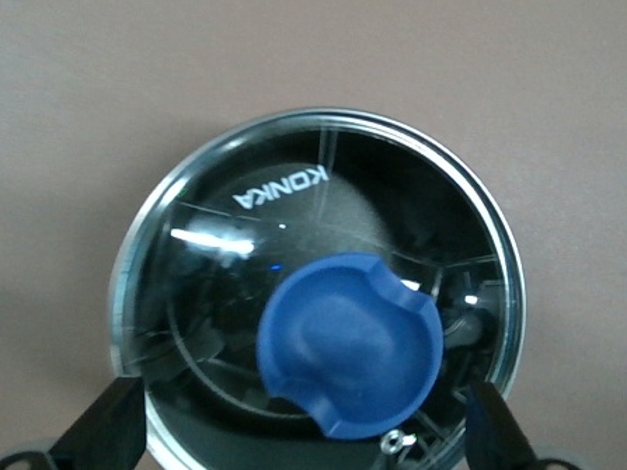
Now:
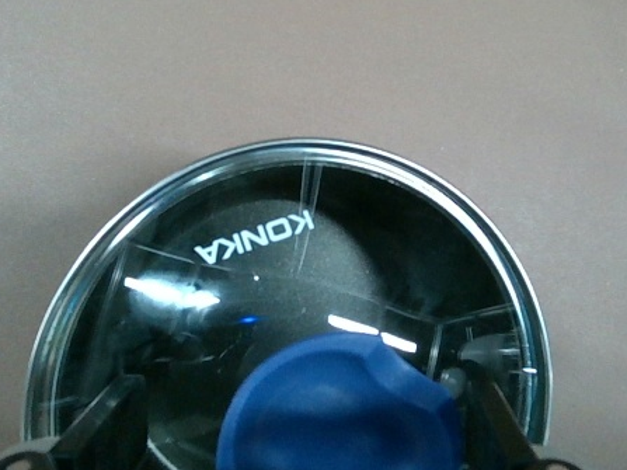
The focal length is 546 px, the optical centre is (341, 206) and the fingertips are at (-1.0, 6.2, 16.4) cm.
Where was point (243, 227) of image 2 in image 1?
[270, 180]
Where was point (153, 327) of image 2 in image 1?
[200, 266]
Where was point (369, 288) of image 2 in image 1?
[379, 236]
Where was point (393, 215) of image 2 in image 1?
[396, 174]
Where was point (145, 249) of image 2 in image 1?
[189, 205]
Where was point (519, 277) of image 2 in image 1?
[497, 221]
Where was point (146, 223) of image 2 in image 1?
[190, 184]
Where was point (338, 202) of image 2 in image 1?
[351, 163]
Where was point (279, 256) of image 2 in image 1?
[302, 207]
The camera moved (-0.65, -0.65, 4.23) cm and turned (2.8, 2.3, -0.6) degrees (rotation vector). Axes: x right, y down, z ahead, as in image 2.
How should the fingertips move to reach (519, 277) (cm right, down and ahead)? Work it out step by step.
Match in image 1: (497, 221)
Lens distortion: small
Without the rotation = (497, 221) rotated by (-2.8, -2.3, 0.6) degrees = (474, 249)
Shift in x = 474 − 519 = -45 px
Pixels from centre = 474 − 341 = 133 px
Depth = (focal length × move right − pixels from centre × move ahead) ÷ shift = (546 × (-0.65) − 133 × 4.23) ÷ (-45) = (-354.9 − 562.59) ÷ (-45) = -917.49 ÷ (-45) = 20.4 cm
Right of the camera = (x − centre x) × depth ÷ focal length = (519 − 341) × 20.4 ÷ 546 = 6.7 cm
Down from the camera = (y − centre y) × depth ÷ focal length = (277 − 206) × 20.4 ÷ 546 = 2.7 cm
Offset = (right, down, depth) − fingertips = (6.7, 2.7, 20.4) − (-1.0, 6.2, 16.4) = (7.7, -3.5, 4.0) cm
Between the fingers? no
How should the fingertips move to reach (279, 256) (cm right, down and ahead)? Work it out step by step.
Match in image 1: (302, 207)
Lens distortion: small
Without the rotation = (302, 207) rotated by (-2.8, -2.3, 0.6) degrees = (280, 233)
Shift in y = 233 − 256 = -23 px
Pixels from centre = 233 − 206 = 27 px
Depth = (focal length × move down − pixels from centre × move ahead) ÷ shift = (546 × (-0.65) − 27 × 4.23) ÷ (-23) = (-354.9 − 114.21) ÷ (-23) = -469.11 ÷ (-23) = 20.4 cm
Right of the camera = (x − centre x) × depth ÷ focal length = (279 − 341) × 20.4 ÷ 546 = -2.3 cm
Down from the camera = (y − centre y) × depth ÷ focal length = (256 − 206) × 20.4 ÷ 546 = 1.9 cm
Offset = (right, down, depth) − fingertips = (-2.3, 1.9, 20.4) − (-1.0, 6.2, 16.4) = (-1.3, -4.3, 4.0) cm
Between the fingers? no
